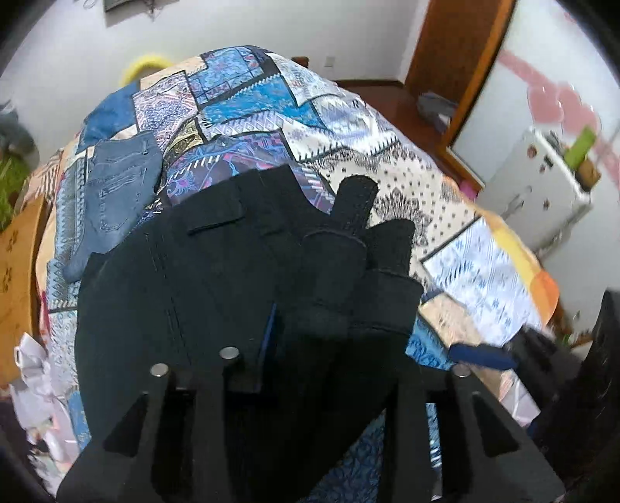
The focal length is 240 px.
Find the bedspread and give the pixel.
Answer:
[388,128]

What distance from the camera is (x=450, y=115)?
50.66 inches

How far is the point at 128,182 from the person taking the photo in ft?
1.107

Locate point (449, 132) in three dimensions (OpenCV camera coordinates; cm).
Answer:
(80.1, -67.9, 108.6)

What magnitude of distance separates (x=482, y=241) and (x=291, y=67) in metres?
0.556

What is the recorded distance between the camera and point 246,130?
0.314 metres

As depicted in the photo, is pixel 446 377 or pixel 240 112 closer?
pixel 446 377

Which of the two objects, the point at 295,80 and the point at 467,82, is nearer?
the point at 295,80

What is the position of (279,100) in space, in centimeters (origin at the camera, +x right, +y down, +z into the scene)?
(-7.2, -34.0, 46.5)

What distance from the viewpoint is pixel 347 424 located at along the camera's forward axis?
68 millimetres

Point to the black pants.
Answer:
(217, 279)

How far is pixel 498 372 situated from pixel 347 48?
200.9 cm

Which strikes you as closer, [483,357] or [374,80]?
[483,357]

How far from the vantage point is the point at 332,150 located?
1.087 feet

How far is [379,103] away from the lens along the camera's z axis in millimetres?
1556

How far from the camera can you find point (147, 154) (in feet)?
1.219

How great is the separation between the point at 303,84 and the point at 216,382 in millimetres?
580

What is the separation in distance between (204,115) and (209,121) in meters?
0.038

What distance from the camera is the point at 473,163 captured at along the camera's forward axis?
106.2 centimetres

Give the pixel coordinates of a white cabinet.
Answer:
(535, 194)
